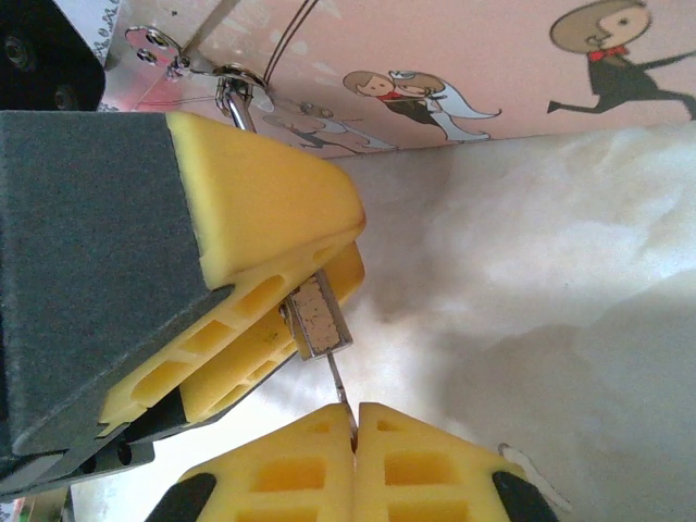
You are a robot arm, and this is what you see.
Kindly provide the distance between the point at [345, 149] and the point at [44, 202].
[a] 104 millimetres
[b] 225 millimetres
[c] 486 millimetres
[d] 48 millimetres
[a]
distance from camera to the point at [673, 136]?
[a] 335 millimetres
[b] 77 millimetres
[c] 161 millimetres
[d] 699 millimetres
[b]
How far from the camera would you say the point at [510, 159] is?
[a] 22 millimetres
[b] 228 millimetres
[c] 48 millimetres
[d] 105 millimetres
[d]
Compared with the point at [589, 103], is the point at [345, 149] farther from the camera?
[a] Yes
[b] No
[a]
How much distance lies between the point at [589, 103] and the point at [392, 470], point to point?
[a] 296 millimetres
[b] 77 millimetres
[c] 151 millimetres
[b]
